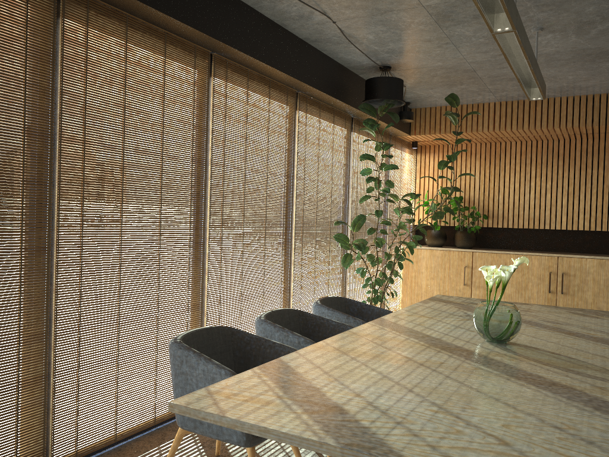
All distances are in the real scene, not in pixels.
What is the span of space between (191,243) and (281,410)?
2572 millimetres

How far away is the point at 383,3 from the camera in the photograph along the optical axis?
14.5 feet

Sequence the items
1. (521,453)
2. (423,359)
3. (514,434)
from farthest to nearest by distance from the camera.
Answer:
(423,359), (514,434), (521,453)

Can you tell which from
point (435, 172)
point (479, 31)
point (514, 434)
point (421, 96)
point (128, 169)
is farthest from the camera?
point (435, 172)

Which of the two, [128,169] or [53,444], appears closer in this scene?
[53,444]

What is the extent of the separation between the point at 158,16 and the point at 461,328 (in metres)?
3.07

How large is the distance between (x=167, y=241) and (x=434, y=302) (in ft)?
8.18

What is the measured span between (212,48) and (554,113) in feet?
17.8

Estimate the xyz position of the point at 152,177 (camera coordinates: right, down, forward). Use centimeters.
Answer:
(-114, -39, 397)

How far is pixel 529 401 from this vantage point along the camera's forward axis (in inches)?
87.2

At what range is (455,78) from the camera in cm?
660

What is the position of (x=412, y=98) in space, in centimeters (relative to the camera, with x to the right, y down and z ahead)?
(159, -191, 775)

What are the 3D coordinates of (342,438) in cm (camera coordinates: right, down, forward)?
(13, 71, 178)

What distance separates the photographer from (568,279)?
7.79 metres

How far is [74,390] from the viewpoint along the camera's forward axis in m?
3.44

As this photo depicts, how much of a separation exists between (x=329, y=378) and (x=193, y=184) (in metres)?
2.42

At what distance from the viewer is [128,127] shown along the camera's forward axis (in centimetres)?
375

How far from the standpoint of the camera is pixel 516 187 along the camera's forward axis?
28.6 ft

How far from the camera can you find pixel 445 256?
868cm

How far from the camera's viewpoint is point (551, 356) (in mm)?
3009

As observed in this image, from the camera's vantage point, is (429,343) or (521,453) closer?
(521,453)

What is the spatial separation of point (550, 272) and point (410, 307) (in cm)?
423
